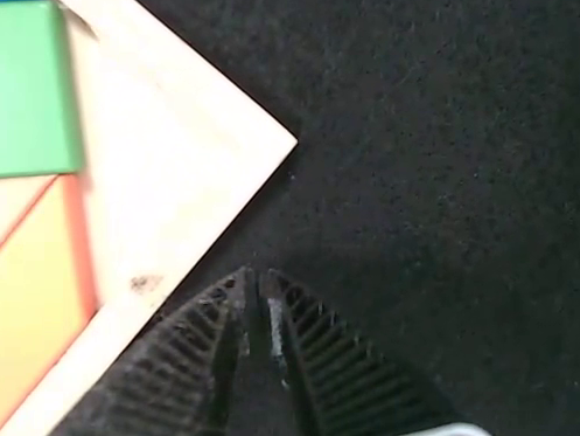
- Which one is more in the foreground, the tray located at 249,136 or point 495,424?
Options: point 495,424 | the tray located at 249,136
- the tray located at 249,136
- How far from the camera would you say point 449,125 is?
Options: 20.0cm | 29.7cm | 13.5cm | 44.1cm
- 13.5cm
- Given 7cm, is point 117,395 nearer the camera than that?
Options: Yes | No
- No
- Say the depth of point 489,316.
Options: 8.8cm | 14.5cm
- 14.5cm
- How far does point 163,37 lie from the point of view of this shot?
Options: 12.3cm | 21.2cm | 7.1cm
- 12.3cm
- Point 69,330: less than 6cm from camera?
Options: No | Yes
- No
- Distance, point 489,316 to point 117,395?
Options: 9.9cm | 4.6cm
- 9.9cm
